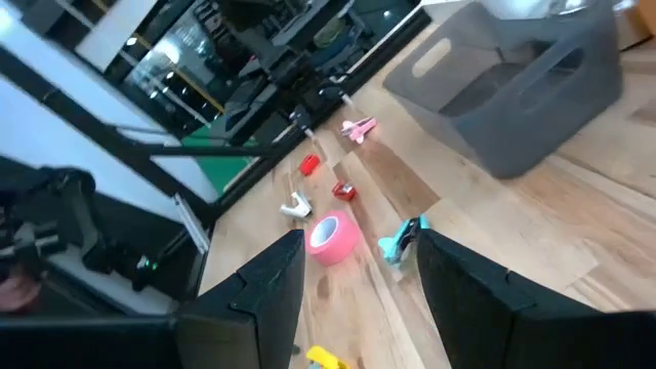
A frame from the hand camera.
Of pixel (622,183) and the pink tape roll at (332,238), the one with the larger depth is the pink tape roll at (332,238).
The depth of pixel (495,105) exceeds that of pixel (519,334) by 175 mm.
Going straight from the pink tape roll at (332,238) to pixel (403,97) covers 165 mm.
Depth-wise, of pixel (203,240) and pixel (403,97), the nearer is pixel (403,97).
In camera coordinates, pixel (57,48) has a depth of 3243 mm.
